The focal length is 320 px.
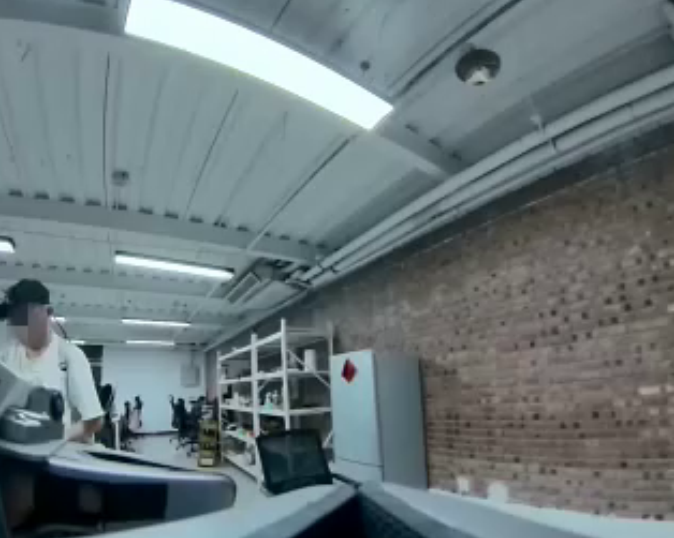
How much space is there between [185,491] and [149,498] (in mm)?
21

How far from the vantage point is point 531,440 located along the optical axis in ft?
5.323

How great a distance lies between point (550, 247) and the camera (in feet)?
5.930

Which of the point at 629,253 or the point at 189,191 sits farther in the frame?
the point at 189,191

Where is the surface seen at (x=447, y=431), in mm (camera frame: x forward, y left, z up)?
(2135, -825, -1210)

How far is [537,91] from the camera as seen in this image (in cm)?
168.2

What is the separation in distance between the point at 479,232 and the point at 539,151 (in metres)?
0.748

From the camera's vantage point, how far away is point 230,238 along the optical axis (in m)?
3.069

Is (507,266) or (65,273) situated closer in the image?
(507,266)

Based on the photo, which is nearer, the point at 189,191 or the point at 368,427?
the point at 368,427

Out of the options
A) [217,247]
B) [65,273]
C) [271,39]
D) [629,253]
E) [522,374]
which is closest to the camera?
[271,39]

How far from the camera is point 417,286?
2.677 meters

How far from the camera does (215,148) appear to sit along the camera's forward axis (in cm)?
212.6

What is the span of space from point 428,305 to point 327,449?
1911 millimetres

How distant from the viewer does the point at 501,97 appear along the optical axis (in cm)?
176.9

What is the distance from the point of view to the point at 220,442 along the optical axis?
14.276ft

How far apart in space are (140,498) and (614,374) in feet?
6.732

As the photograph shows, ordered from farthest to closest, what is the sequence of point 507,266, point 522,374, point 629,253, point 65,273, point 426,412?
point 65,273, point 426,412, point 507,266, point 522,374, point 629,253

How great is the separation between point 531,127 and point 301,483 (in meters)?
2.817

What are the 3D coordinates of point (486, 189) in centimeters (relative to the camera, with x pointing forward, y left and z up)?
(204.3, -98.4, 55.3)

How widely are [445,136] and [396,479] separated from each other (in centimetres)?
242.0

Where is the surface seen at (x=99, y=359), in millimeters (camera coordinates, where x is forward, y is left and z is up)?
(4496, 3851, -1322)

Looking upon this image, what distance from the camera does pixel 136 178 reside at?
2294 mm
